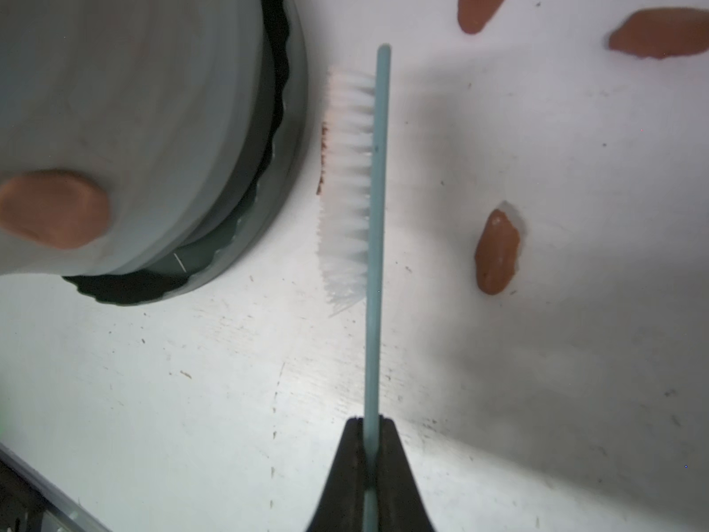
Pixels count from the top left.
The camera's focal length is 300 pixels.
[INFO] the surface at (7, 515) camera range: 22.9 cm
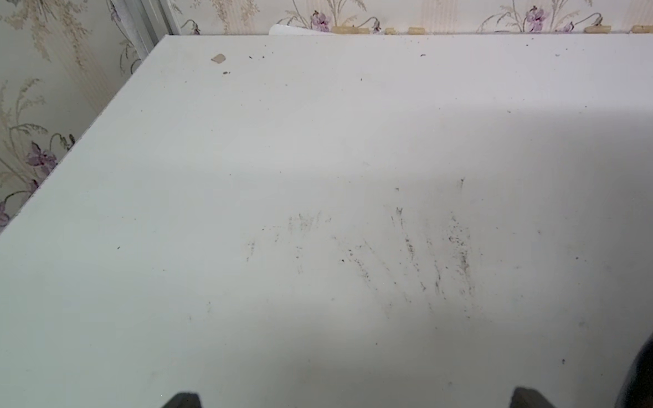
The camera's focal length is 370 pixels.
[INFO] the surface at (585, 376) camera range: 16.0 cm
